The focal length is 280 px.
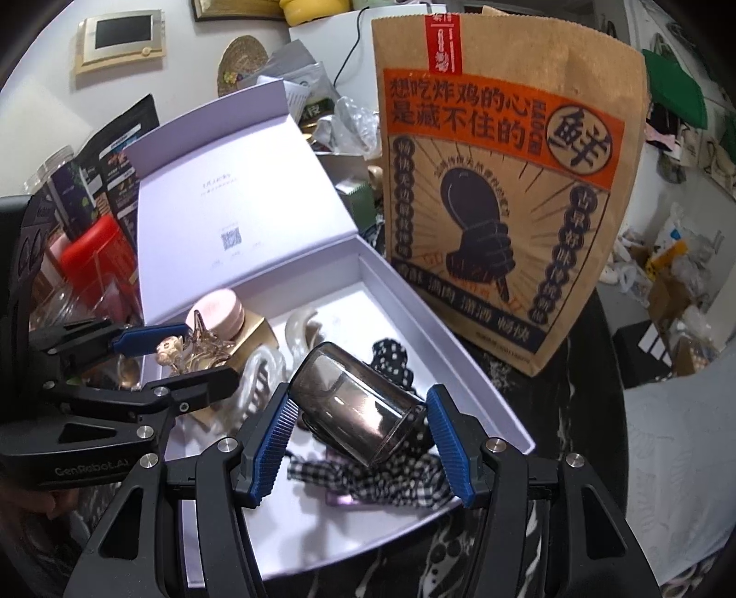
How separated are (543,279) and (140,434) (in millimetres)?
208

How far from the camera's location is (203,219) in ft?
0.796

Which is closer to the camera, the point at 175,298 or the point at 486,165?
the point at 486,165

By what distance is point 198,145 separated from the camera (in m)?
0.271

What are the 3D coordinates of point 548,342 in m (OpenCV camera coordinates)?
(0.127, 0.019, 0.164)

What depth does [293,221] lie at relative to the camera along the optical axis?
248 millimetres

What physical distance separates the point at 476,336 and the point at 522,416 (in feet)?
0.242

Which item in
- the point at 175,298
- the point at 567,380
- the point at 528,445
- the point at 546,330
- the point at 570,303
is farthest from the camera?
the point at 175,298

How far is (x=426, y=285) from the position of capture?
0.733ft

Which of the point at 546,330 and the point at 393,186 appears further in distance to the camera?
the point at 393,186

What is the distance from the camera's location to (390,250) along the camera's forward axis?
226mm

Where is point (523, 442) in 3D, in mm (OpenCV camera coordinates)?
(81, 65, 116)

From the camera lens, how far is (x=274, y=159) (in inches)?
10.62

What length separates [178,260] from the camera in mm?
229

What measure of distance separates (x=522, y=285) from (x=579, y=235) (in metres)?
0.052

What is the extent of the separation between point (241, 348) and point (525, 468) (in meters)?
0.202

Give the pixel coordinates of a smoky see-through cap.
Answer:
(357,405)

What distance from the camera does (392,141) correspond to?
159 millimetres
